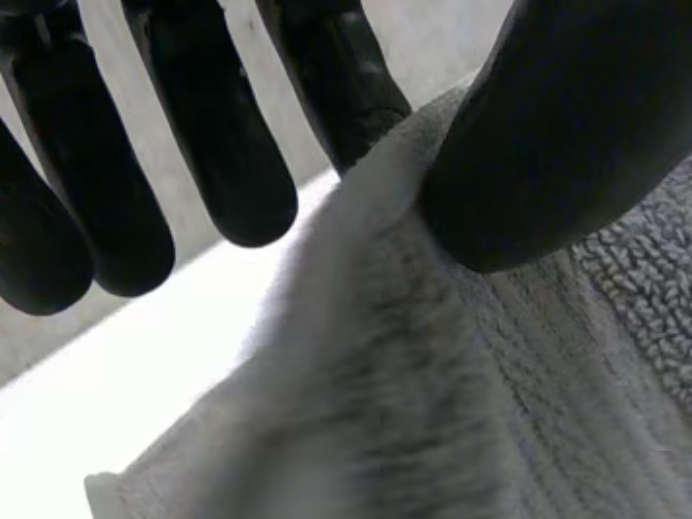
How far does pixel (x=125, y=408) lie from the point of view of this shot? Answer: 44.0cm
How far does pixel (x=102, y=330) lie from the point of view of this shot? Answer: 60.9cm
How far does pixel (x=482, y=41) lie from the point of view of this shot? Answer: 83.3cm
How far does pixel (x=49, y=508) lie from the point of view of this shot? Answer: 35.8cm
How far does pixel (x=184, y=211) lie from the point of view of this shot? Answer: 67.5cm
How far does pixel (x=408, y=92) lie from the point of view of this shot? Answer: 79.1cm
